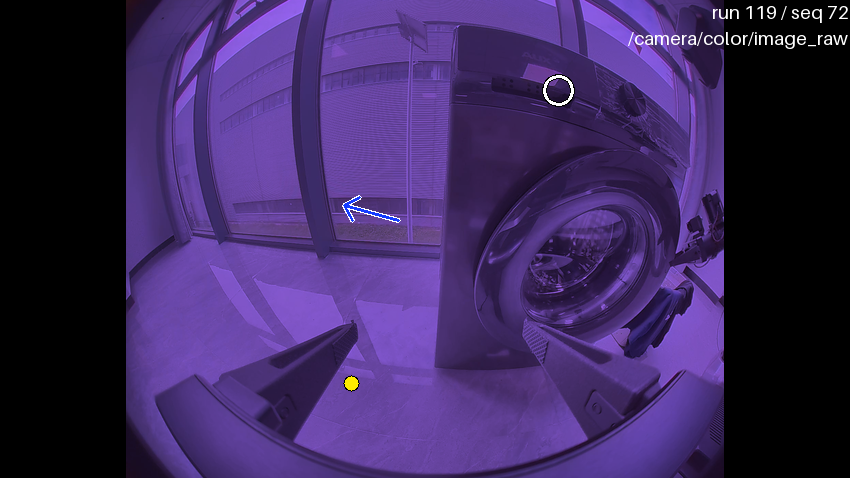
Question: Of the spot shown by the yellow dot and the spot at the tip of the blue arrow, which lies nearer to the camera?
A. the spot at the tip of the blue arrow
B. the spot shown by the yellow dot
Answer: B. the spot shown by the yellow dot

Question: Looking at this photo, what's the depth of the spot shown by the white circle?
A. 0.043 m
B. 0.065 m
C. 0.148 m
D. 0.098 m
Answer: C. 0.148 m

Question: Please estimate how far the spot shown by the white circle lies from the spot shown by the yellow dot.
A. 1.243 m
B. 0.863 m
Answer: B. 0.863 m

